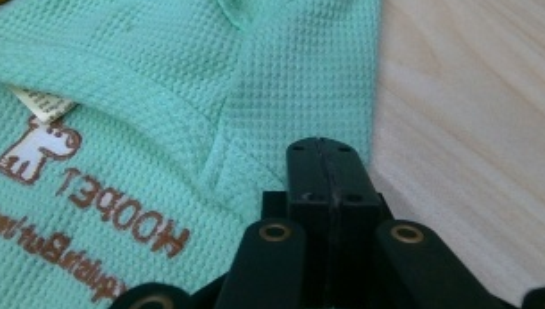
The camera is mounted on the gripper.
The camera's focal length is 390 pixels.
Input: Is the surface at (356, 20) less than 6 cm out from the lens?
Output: No.
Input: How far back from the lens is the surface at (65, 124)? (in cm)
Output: 11.1 cm.
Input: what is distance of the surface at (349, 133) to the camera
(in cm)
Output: 10.3 cm.
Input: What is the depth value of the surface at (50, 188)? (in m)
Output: 0.100 m.
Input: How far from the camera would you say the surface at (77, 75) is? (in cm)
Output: 11.0 cm.
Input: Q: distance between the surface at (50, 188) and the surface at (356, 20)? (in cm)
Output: 10.0 cm.
